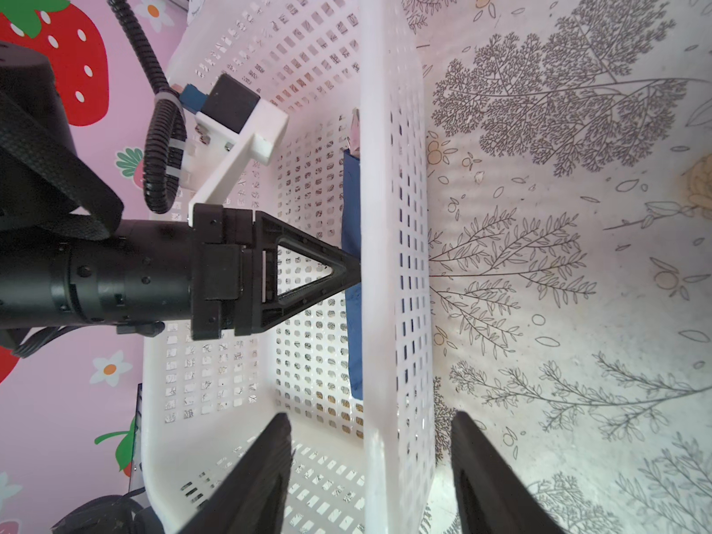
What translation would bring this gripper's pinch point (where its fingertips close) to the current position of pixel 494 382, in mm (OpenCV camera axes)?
(79, 16, 80)

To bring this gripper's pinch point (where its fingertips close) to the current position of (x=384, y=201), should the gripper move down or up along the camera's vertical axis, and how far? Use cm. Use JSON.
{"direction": "up", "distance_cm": 7.1}

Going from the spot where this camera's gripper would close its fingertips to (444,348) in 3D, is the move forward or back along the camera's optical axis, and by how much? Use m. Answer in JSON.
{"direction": "forward", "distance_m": 0.102}

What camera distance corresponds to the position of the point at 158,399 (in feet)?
0.86

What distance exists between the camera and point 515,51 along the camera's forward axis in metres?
0.17

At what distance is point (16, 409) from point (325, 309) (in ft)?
1.97

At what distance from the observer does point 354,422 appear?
0.25 metres

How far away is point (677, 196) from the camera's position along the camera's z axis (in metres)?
0.12

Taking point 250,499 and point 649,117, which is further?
point 649,117

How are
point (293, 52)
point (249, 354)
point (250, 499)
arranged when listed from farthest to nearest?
1. point (249, 354)
2. point (293, 52)
3. point (250, 499)

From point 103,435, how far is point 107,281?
64.4 centimetres

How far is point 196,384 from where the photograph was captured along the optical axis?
285 mm

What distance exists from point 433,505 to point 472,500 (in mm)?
152

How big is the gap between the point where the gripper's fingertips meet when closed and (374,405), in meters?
0.01

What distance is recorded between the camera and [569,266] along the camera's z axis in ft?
0.50

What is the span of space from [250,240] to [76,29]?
63.3 cm

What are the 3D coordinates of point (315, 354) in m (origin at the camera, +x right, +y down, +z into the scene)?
(-0.037, 0.076, 0.283)

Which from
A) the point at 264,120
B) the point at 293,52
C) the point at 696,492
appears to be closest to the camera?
the point at 696,492

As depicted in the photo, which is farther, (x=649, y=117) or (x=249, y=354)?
(x=249, y=354)

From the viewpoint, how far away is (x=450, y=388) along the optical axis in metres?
0.19

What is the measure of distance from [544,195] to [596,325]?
6.9cm

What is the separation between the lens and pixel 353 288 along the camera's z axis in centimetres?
23.7

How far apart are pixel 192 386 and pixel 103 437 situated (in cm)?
50.6

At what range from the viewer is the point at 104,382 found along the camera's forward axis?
59.6cm

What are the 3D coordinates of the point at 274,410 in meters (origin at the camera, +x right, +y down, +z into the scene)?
(-0.084, 0.141, 0.321)

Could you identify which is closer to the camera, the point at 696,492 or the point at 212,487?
the point at 696,492

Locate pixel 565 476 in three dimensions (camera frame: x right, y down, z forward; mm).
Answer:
(108, 101, 151)
